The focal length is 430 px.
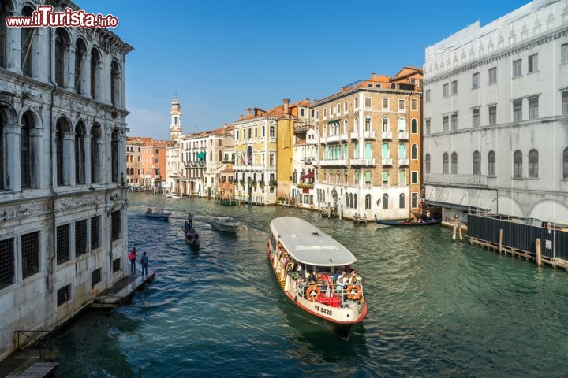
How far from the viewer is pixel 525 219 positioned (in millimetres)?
28516

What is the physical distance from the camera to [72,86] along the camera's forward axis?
15.4 m

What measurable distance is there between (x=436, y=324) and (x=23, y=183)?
49.3ft

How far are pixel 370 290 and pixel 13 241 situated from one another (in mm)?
14677

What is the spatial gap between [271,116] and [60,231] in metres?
47.8

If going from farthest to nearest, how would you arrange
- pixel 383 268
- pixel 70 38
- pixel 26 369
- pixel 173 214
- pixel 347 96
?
1. pixel 173 214
2. pixel 347 96
3. pixel 383 268
4. pixel 70 38
5. pixel 26 369

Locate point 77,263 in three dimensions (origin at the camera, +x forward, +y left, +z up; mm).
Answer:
(15758, 7509, -2714)

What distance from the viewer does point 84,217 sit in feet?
53.7

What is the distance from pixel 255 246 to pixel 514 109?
67.3 ft

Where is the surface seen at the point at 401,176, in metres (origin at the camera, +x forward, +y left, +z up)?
(43.97, -11.98, 1.24)

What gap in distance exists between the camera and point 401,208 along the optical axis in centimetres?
4388

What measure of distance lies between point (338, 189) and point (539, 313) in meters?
30.7

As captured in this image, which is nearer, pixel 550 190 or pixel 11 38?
pixel 11 38

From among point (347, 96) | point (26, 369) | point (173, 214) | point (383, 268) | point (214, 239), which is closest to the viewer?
point (26, 369)

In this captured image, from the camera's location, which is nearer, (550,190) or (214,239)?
(550,190)

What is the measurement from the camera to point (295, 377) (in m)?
12.7

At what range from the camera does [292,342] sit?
15.0 meters

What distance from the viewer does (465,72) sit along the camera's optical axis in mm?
35000

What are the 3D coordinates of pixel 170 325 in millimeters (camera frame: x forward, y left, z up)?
(16297, 4291, -5152)

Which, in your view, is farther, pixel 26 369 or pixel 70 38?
pixel 70 38

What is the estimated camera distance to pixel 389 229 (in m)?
38.0

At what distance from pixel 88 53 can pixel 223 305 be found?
11.5m

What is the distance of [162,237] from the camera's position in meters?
36.1
